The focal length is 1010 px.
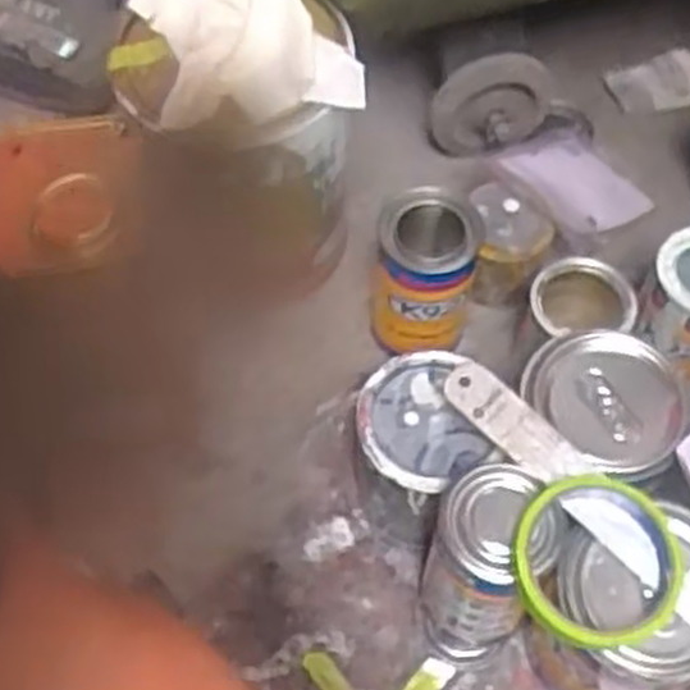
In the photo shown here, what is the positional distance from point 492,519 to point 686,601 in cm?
11.6

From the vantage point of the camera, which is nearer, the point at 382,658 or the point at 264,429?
the point at 382,658

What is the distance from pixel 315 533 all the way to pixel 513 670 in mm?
167

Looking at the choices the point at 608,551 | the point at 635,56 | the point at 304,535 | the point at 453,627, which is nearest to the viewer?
the point at 608,551

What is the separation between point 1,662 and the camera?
34.1 cm

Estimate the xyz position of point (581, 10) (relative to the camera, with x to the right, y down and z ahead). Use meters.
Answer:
(0.215, -0.304, 0.914)

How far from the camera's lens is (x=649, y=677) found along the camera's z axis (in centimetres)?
57.0

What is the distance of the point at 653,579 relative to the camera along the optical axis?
583 mm

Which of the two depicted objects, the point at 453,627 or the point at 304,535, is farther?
the point at 304,535

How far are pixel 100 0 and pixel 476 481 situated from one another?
0.586 metres

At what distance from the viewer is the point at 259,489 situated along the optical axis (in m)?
0.749

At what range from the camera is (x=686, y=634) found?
564 mm

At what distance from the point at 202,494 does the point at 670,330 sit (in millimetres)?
352

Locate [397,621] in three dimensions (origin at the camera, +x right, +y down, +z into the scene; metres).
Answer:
(0.036, 0.192, 0.704)

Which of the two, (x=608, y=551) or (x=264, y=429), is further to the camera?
(x=264, y=429)

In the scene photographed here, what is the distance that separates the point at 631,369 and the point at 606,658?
0.180m

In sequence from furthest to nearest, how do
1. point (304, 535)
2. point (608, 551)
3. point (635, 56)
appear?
1. point (635, 56)
2. point (304, 535)
3. point (608, 551)

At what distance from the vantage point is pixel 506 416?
0.621 metres

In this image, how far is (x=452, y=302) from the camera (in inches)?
29.13

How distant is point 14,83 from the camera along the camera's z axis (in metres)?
0.900

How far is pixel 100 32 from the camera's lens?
0.902 metres

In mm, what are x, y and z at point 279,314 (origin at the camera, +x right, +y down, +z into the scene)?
(-53, -25, 809)

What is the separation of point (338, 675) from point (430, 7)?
46.3cm
